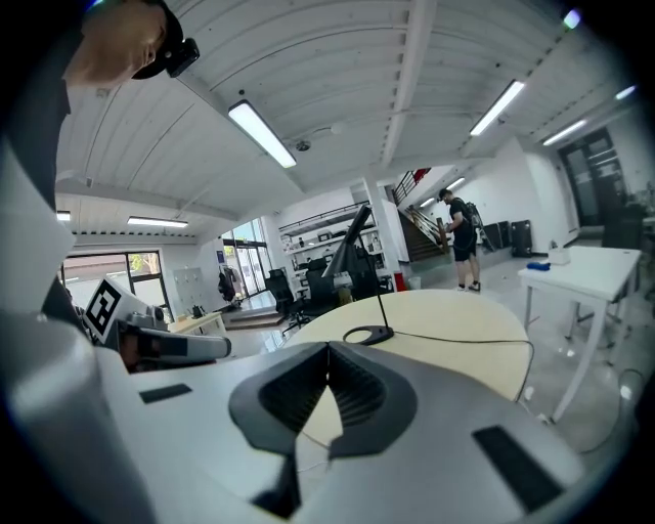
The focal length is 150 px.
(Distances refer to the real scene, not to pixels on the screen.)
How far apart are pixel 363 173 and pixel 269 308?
3.877m

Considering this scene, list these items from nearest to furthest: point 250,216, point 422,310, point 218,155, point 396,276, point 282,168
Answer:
point 422,310, point 218,155, point 282,168, point 396,276, point 250,216

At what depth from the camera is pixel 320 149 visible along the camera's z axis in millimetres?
2190

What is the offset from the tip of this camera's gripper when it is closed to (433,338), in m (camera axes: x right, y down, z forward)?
(0.363, 0.194, 0.336)

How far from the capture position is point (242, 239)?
4.737m

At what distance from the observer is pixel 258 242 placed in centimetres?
512.3

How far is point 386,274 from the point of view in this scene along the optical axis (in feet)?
8.741

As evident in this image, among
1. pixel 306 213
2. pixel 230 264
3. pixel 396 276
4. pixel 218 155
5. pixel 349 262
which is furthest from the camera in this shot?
pixel 306 213

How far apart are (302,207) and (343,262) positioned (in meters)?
5.517

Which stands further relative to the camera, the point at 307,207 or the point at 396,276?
the point at 307,207

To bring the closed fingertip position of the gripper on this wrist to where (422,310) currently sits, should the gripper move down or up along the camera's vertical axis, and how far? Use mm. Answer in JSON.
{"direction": "down", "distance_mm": 163}

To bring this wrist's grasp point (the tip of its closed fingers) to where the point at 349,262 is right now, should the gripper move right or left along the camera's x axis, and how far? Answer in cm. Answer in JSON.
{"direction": "right", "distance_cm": 7.9}

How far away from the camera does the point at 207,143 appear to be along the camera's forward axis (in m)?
1.277

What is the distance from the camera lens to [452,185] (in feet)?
12.972

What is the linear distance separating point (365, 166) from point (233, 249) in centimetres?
462.3

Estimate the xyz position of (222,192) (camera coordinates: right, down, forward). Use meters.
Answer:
(-2.065, -1.418, 2.447)

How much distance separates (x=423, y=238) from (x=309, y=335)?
232.19 inches

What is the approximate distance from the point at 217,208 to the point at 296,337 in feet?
11.936

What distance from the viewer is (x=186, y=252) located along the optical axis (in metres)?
3.562

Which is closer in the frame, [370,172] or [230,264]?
[370,172]

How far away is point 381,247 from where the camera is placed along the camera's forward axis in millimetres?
3069

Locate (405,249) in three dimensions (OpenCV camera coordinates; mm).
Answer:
(2446, -554, 4642)

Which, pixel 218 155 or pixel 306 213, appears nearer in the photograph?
pixel 218 155

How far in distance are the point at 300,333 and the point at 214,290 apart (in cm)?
497.2

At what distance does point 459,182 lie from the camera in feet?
12.013

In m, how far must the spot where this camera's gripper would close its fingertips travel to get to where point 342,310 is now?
0.919

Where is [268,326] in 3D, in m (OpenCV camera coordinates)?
(-1.320, 1.310, 3.070)
